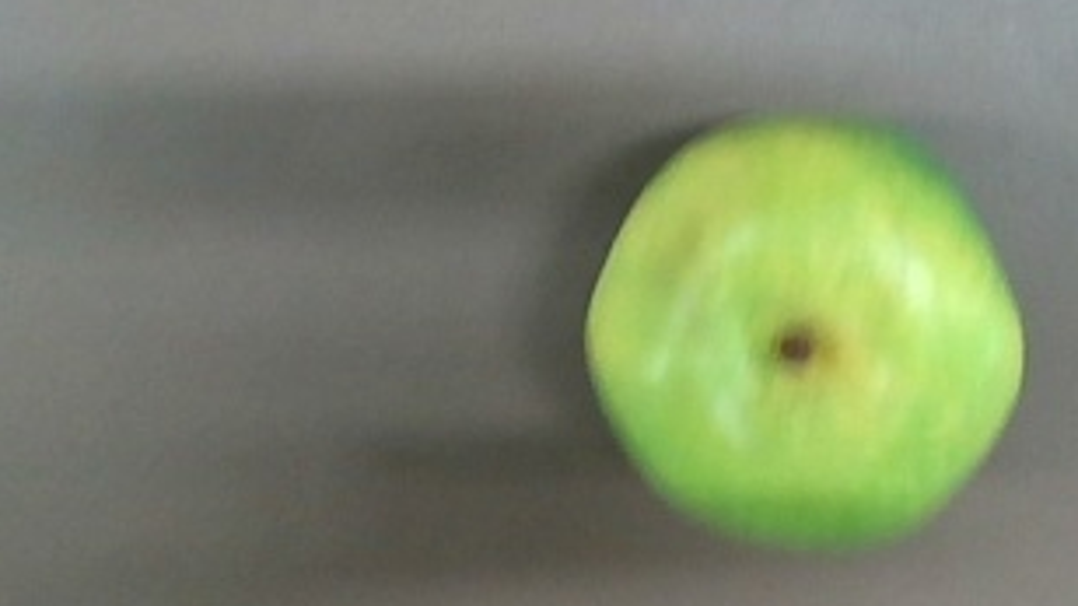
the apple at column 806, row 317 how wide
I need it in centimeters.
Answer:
Best guess: 7.8 centimeters.
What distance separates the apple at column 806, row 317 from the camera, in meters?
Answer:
0.234 meters or so.
